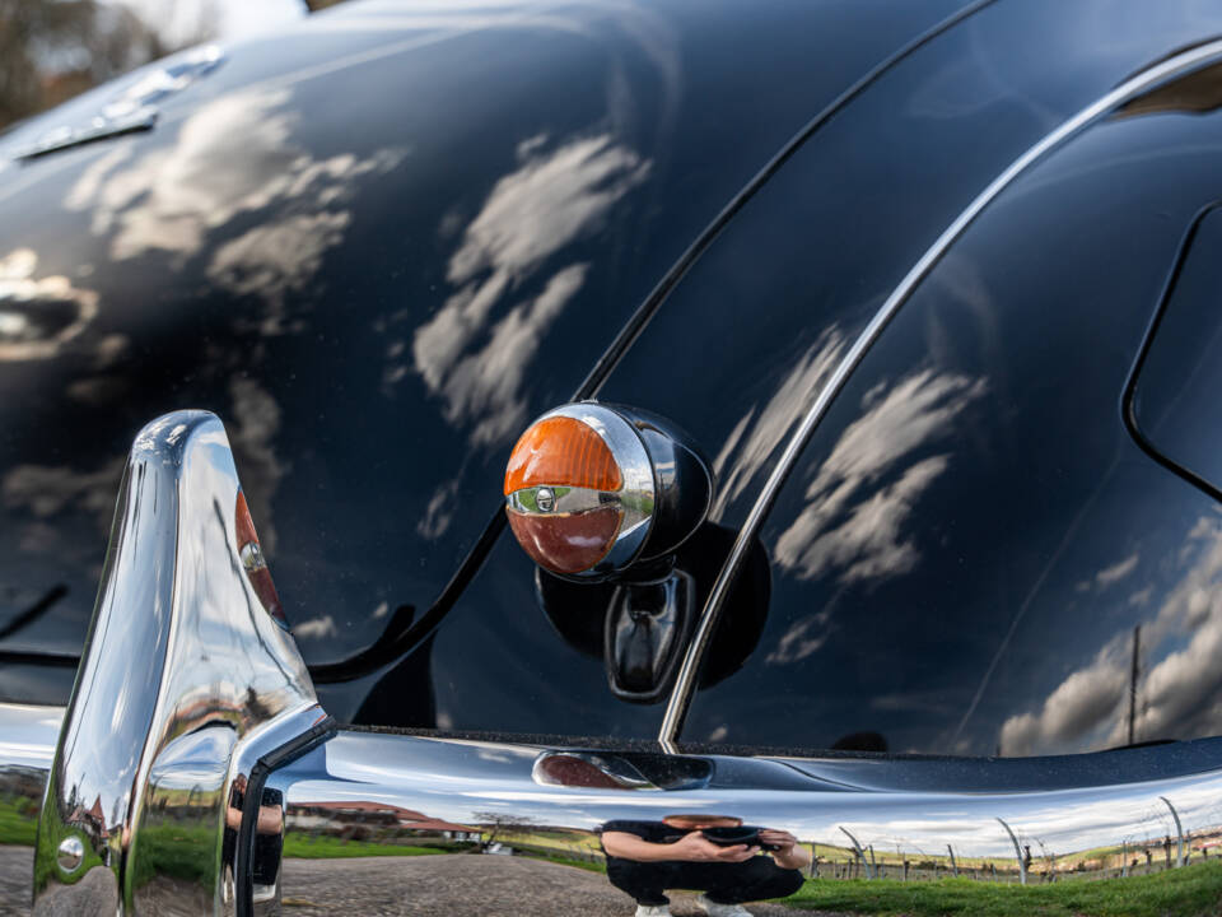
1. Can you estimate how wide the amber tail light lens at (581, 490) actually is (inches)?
About 2.9 in.
